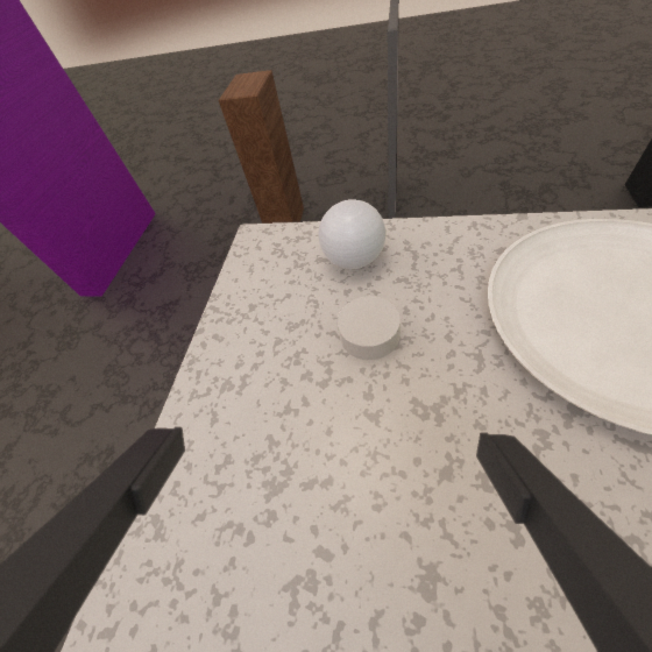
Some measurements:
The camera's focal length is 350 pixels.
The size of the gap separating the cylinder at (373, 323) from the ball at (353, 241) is 1.6 inches.
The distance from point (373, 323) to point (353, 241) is 3.1 inches.
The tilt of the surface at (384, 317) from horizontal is 0°.
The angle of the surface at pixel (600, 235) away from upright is 65°.
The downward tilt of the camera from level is 53°.
